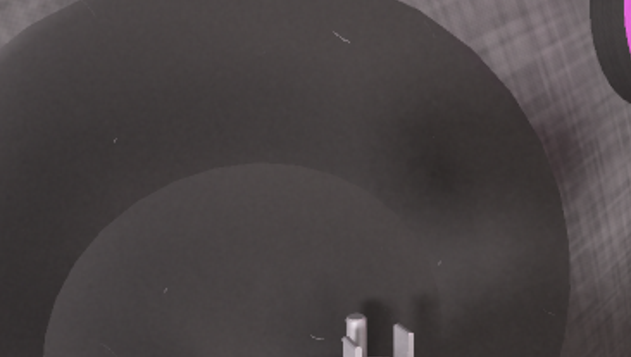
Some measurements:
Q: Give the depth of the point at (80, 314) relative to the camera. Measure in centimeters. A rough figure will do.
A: about 10 cm
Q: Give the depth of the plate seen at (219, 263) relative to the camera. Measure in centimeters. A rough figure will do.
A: about 11 cm
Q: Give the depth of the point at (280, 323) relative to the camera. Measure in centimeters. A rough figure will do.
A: about 12 cm
